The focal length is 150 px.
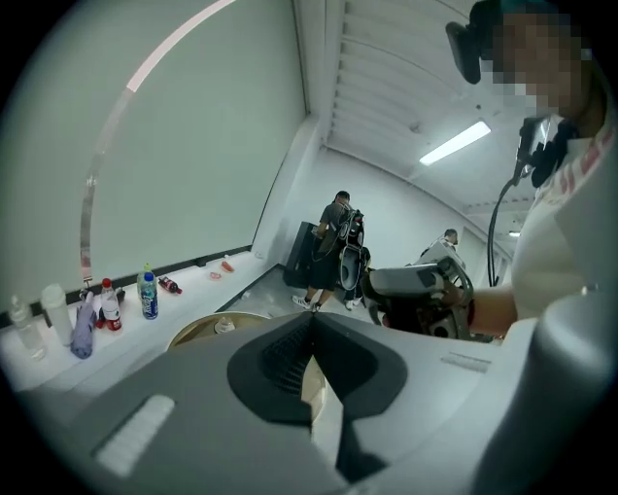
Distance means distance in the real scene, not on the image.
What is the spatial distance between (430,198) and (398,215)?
3.395 feet

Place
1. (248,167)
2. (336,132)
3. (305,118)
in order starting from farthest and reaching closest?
(336,132), (305,118), (248,167)

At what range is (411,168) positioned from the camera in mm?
2454

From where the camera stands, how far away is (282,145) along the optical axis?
60.35 inches

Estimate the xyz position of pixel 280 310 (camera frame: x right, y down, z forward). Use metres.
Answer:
(-0.326, 0.720, 1.582)

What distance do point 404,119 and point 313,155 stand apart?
1.59 meters

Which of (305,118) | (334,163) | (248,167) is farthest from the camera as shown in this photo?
(334,163)

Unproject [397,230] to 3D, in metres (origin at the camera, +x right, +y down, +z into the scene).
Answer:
(1.937, -0.355, 2.889)

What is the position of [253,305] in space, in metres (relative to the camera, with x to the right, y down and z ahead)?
(-0.598, 0.627, 1.463)

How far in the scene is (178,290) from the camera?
2.088 ft

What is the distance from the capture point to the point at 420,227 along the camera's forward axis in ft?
9.36

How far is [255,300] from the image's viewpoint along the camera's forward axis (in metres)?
1.57

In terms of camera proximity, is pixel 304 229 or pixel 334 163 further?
pixel 334 163

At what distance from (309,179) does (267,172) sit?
1.50 meters

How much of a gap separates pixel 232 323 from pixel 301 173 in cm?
215.5

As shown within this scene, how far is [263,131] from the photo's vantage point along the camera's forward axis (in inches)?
42.03

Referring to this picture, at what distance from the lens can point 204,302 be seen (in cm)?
81.2

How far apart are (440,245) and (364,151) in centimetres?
326.3

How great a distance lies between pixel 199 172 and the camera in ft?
2.20

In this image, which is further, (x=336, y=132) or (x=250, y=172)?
(x=336, y=132)

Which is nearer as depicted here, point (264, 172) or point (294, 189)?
point (264, 172)

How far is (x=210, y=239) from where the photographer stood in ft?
3.33

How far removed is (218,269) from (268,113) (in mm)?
1425
